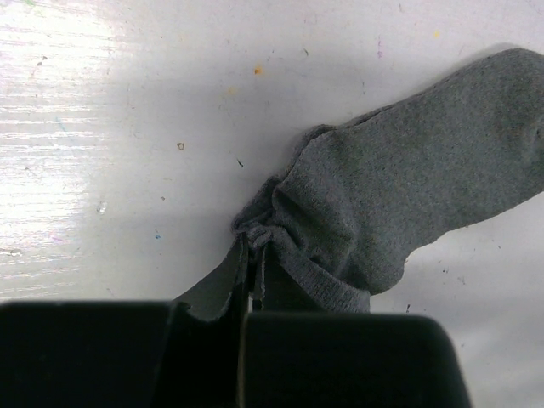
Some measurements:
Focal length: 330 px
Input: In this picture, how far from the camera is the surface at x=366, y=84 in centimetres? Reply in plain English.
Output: Approximately 15.3 cm.
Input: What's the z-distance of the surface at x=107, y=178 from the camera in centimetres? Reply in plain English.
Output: Looks like 12.9 cm.
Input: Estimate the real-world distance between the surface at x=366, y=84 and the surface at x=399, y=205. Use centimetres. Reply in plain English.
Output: Just about 6.5 cm.
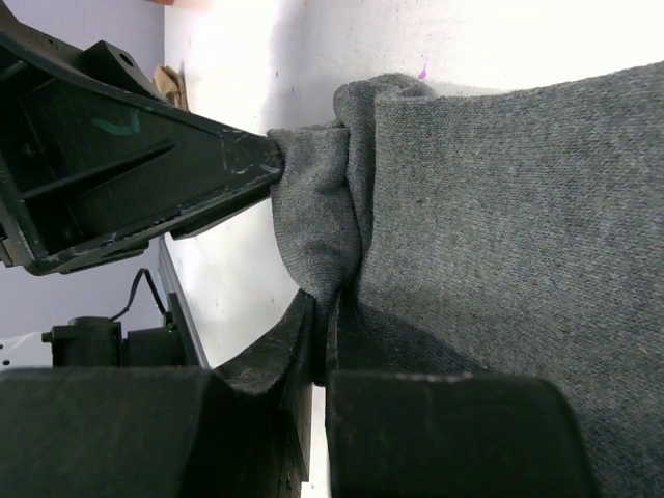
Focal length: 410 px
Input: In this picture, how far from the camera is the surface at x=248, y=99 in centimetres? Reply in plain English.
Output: Approximately 26.1 cm.
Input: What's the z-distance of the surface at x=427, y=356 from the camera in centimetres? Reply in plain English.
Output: Looks like 11.5 cm.
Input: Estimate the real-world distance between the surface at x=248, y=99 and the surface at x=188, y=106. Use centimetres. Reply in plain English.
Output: Just about 21.7 cm.
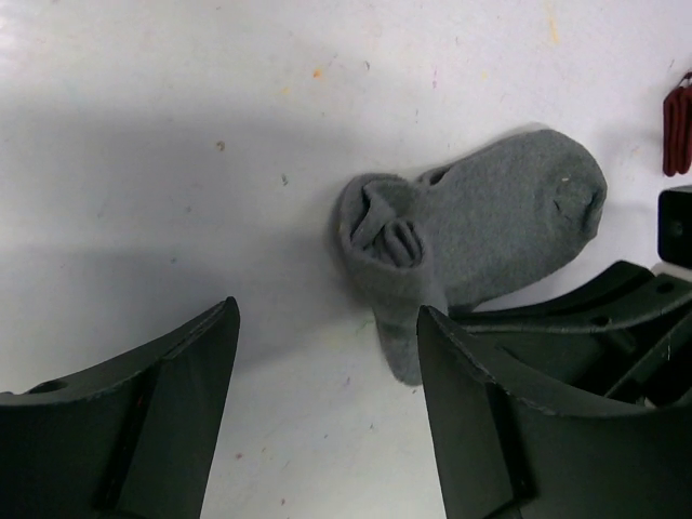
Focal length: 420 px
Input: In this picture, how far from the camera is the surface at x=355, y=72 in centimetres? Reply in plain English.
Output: Approximately 15.7 cm.
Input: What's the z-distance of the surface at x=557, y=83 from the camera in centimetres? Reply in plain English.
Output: Looks like 22.9 cm.
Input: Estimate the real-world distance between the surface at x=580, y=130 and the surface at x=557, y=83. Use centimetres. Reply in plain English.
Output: Just about 4.1 cm.
